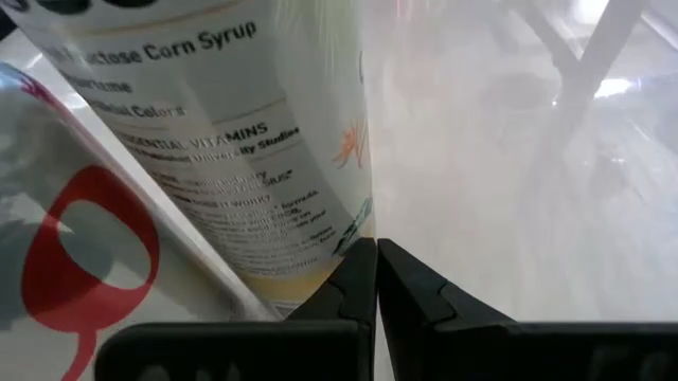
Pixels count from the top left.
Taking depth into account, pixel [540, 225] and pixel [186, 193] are 0.15 m apart.
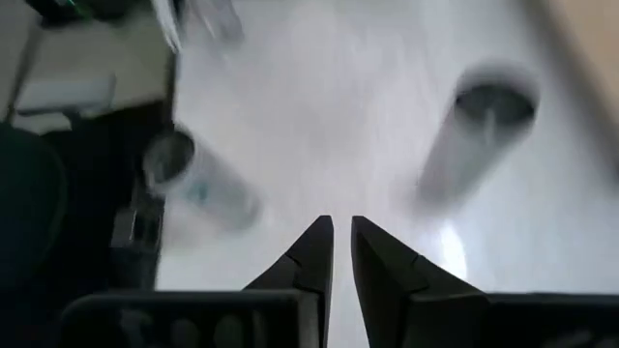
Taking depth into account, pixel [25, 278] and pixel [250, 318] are 0.57 m apart.
